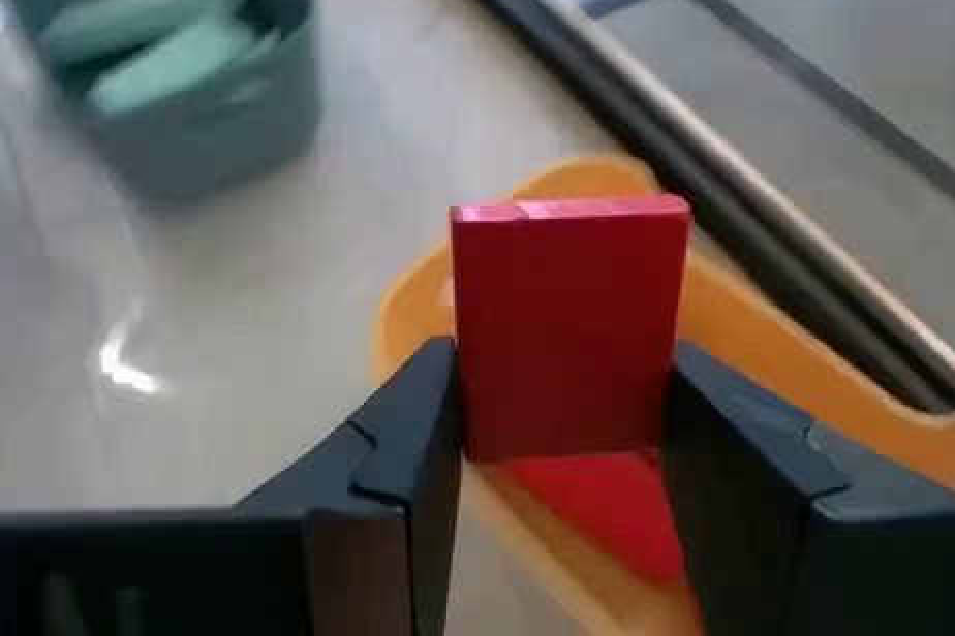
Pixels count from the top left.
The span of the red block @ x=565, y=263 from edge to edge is three centimetres.
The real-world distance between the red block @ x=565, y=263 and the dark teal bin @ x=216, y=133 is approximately twenty centimetres.
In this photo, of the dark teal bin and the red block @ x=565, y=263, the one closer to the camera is the red block.
